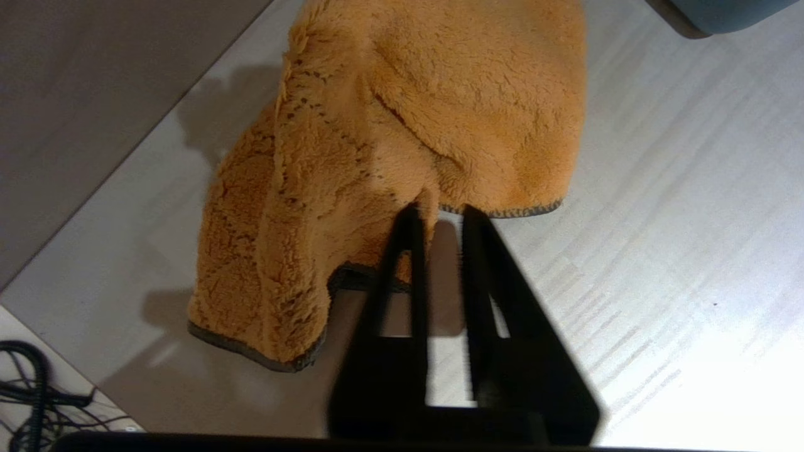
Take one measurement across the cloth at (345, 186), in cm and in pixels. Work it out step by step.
True size: about 14.6 cm
Edge pixels: (211, 186), (568, 186)
Size in the image = 568 - 211 = 357 px
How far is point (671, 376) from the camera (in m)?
0.197
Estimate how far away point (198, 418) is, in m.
0.192
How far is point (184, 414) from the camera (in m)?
0.191
